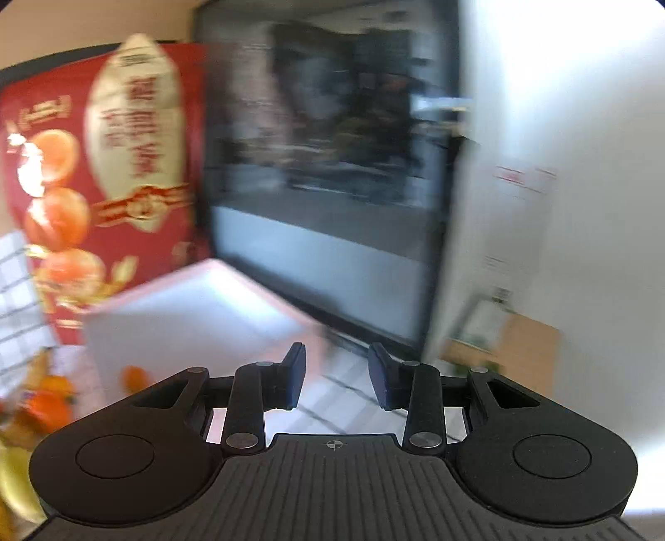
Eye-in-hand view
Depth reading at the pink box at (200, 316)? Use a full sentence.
The camera is separated from the pink box at (200, 316) by 374 mm.
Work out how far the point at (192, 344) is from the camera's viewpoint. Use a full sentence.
The depth of the point at (192, 344) is 326 mm.
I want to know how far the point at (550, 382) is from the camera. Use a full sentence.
The point at (550, 382) has a depth from the camera of 290 mm.
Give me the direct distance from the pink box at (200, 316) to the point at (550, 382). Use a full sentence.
A straight line from the pink box at (200, 316) to the point at (550, 382) would be 446 mm long.
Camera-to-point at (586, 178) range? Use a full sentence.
The camera sees the point at (586, 178) at a depth of 273 mm.
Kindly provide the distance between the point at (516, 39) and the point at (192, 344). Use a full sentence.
The distance of the point at (516, 39) from the point at (192, 344) is about 539 mm.
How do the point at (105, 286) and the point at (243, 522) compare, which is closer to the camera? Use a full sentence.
Comparing the point at (105, 286) with the point at (243, 522), the nearer to the camera is the point at (243, 522).
